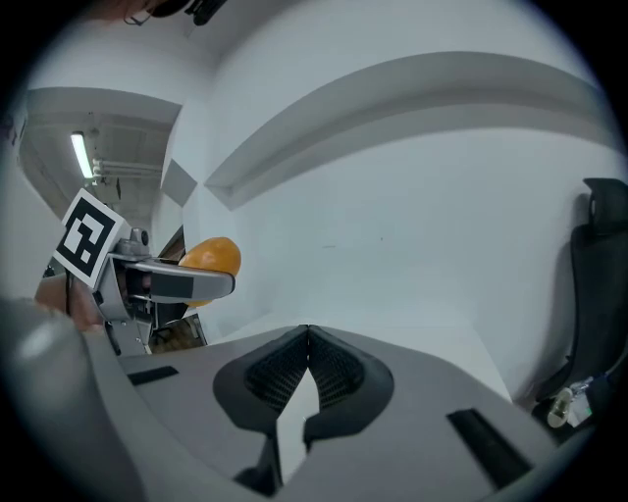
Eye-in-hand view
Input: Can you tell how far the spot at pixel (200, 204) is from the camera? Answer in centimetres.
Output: Approximately 64.2 centimetres.
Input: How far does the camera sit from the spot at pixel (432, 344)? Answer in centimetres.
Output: Approximately 28.5 centimetres.
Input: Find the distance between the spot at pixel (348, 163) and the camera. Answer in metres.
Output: Approximately 0.426 metres.
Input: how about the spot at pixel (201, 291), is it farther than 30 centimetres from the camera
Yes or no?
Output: No.
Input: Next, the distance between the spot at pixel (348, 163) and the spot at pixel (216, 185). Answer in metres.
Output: Approximately 0.715 metres.
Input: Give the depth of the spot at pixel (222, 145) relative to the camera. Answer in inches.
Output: Approximately 20.7 inches.
